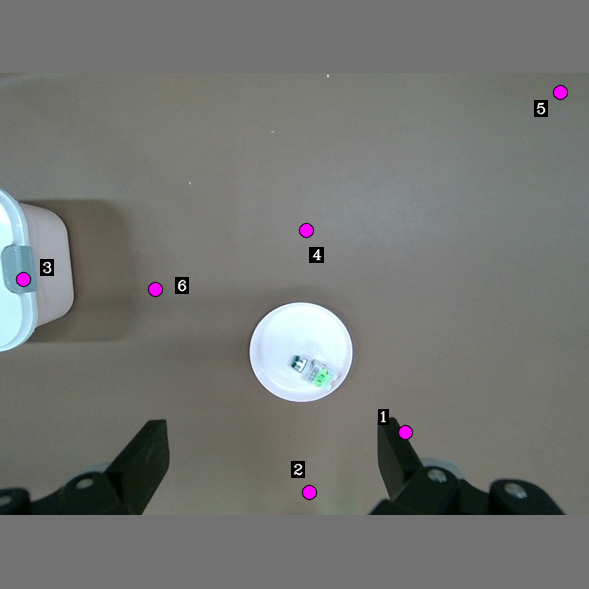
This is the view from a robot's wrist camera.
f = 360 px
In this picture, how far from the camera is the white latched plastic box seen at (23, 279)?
488 mm.
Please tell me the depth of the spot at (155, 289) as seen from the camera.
647 mm.
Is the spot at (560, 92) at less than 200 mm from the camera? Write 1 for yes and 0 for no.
0
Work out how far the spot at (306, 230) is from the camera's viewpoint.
627 mm.
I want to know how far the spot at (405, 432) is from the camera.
679 mm.
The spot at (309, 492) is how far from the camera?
702 mm.
